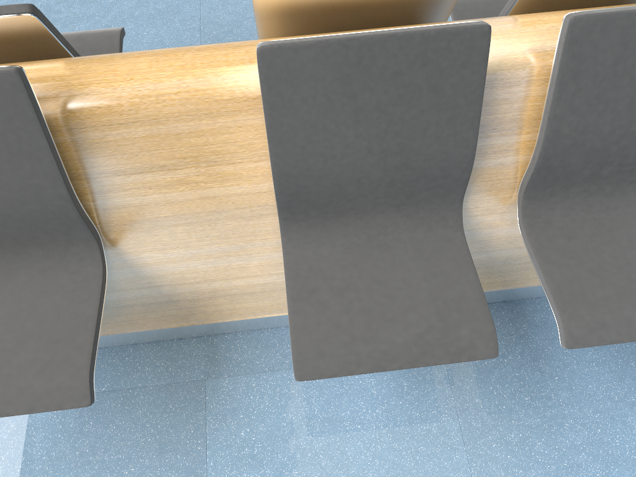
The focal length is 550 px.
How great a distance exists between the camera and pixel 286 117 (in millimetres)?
1216

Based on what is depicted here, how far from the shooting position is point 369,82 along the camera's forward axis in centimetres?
118

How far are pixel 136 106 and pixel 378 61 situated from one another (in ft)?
1.79

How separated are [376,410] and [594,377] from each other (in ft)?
2.19

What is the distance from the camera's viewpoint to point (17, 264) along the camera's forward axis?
144 cm

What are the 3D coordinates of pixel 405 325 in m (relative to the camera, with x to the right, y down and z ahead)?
(0.21, 0.21, 1.33)

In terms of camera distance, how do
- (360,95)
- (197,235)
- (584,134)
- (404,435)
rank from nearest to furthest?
(360,95)
(584,134)
(197,235)
(404,435)

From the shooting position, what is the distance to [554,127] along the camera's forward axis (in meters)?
1.30

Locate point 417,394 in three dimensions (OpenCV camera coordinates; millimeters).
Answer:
(297, 468, 1651)

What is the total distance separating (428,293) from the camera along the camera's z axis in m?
1.38

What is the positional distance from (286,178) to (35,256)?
0.70m

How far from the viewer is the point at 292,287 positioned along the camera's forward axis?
1.40 meters

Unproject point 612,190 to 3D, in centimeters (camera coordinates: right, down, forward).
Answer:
(79, -13, 149)

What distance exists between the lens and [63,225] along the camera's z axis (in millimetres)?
1360

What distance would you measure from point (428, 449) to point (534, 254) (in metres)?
0.63

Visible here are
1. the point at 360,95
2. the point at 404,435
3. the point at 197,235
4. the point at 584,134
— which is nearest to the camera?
the point at 360,95

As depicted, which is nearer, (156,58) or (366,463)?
(156,58)

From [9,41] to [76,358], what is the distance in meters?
0.76

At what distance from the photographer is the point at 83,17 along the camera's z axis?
2515 millimetres

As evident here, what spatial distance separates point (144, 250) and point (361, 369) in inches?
26.5

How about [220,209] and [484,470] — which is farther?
[484,470]

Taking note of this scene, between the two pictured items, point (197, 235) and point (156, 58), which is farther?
point (197, 235)

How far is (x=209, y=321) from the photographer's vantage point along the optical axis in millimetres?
1719
